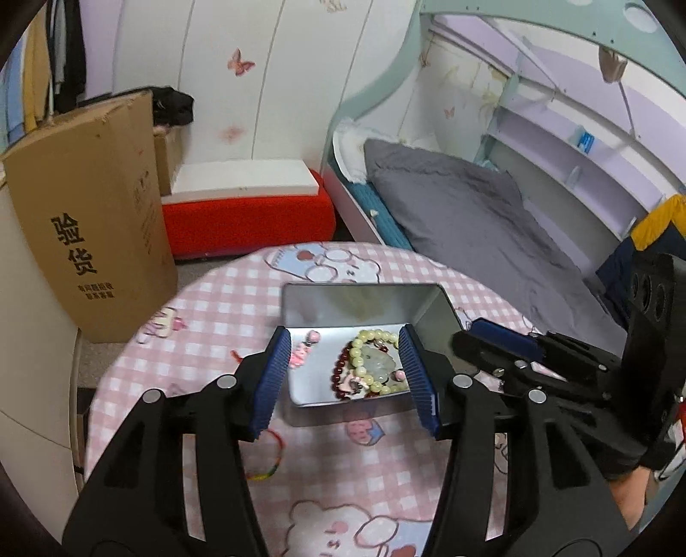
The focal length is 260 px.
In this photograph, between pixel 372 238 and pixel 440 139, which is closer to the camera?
pixel 372 238

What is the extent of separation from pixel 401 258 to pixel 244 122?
1.11m

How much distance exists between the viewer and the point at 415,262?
35.6cm

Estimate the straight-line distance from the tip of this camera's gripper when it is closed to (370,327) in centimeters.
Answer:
13.6

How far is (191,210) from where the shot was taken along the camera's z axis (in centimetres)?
89.4

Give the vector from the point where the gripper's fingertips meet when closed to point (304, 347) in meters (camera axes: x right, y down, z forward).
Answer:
(-0.036, 0.038, 0.093)

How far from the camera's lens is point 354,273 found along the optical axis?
1.010 feet

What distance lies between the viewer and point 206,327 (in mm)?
215

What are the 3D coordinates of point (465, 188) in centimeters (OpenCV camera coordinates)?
(59.2, -37.6, 117.8)

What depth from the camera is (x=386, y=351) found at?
0.780 ft

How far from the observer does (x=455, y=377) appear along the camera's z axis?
0.08 meters

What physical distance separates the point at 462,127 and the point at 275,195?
130.5cm

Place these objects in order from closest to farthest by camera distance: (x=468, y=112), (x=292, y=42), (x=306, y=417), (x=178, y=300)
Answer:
(x=306, y=417), (x=178, y=300), (x=292, y=42), (x=468, y=112)

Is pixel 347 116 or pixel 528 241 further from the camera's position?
pixel 347 116

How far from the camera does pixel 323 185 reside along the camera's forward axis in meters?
1.31

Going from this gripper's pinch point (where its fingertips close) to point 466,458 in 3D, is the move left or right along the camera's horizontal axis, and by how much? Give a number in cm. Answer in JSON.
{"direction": "right", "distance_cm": 2.9}

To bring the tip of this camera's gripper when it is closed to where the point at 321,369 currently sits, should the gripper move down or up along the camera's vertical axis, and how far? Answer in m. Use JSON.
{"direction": "down", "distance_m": 0.056}

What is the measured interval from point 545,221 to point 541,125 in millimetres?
620

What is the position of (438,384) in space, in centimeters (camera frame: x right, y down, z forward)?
(3.0, 3.9, 7.7)

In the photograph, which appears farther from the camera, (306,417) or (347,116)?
(347,116)

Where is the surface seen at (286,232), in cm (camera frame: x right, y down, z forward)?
(-26.4, -14.3, 116.4)

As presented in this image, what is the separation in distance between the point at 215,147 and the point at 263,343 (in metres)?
1.21

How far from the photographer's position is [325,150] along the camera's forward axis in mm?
1304

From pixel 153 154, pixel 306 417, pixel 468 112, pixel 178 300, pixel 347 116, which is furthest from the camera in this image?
pixel 468 112

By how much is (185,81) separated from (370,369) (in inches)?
50.46

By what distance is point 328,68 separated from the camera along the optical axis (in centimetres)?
100.0

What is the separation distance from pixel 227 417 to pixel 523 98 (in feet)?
6.84
